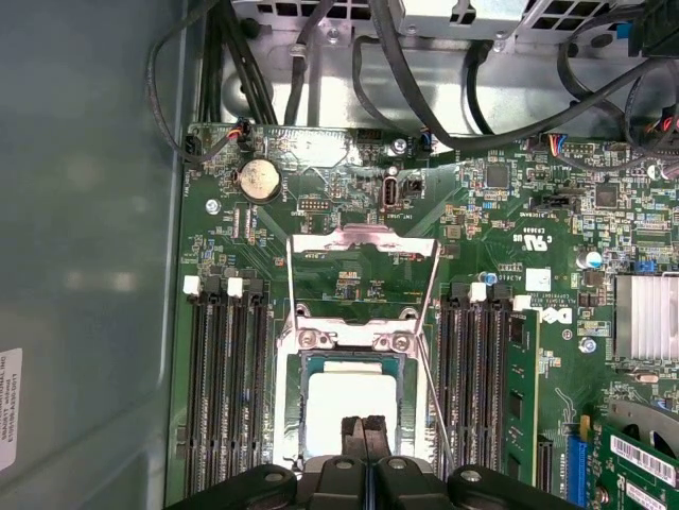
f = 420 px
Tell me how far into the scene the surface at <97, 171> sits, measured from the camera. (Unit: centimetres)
14.2 centimetres.
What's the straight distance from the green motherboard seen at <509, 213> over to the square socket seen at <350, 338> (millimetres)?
106 millimetres.
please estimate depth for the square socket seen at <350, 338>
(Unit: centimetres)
21.1 centimetres.
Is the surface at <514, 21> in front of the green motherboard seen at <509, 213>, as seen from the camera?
Yes.
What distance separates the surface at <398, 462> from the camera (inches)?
4.3 inches.
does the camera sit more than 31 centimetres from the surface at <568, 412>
No.
